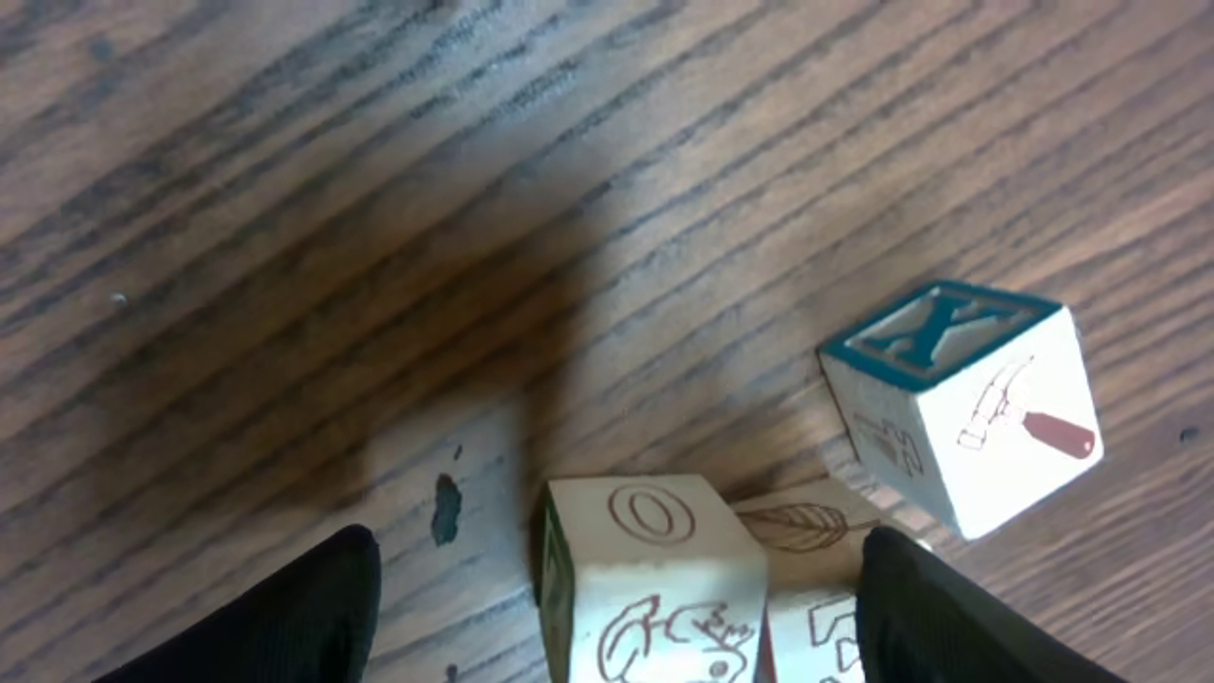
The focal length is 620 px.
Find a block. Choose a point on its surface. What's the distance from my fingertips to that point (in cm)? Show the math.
Where the fingertips would meet: at (602, 560), depth ~ 9.5 cm
Block: at (955, 370), depth ~ 9.4 cm
Ahead = object depth - fingertip depth = 9.4 - 9.5 = -0.1 cm
Right of the fingertips ~ 5.4 cm
Down from the fingertips ~ -2.9 cm
Straight-line distance = sqrt(ahead**2 + right**2 + down**2) = sqrt((-0.1)**2 + 5.4**2 + (-2.9)**2) = 6.1 cm
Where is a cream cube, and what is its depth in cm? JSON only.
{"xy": [810, 520], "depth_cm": 11.3}
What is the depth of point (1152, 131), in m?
0.125
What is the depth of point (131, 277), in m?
0.091
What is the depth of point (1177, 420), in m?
0.147
